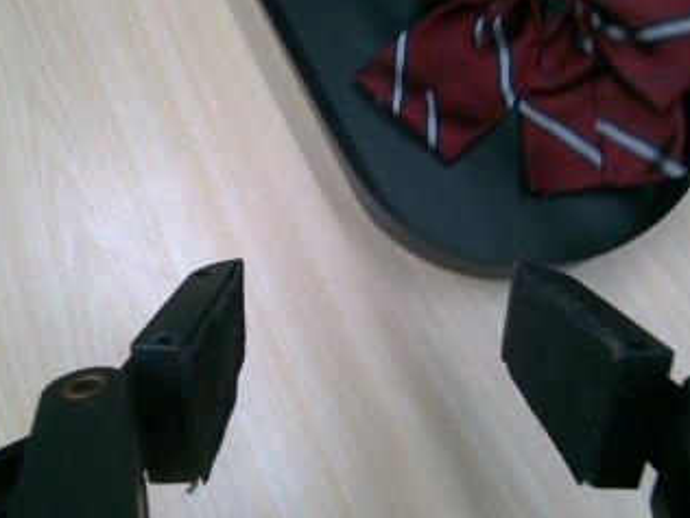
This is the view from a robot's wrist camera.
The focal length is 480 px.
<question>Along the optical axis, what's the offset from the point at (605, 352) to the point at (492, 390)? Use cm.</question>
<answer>12.8</answer>
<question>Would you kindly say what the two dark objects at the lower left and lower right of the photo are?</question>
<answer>They appear to be the black fingers of a gripper.</answer>
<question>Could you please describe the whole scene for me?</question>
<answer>The photo looks down at a light wood-grain surface, with a black gripper finger on either side of the lower part of the view. At the upper right, a dark tray with a rounded end holds a dark red striped bow made of fabric.</answer>
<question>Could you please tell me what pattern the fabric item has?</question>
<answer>Pale diagonal stripes</answer>
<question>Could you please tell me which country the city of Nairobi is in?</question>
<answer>Nairobi is in Kenya.</answer>
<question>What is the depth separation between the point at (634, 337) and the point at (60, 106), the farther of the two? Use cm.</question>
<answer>16.8</answer>
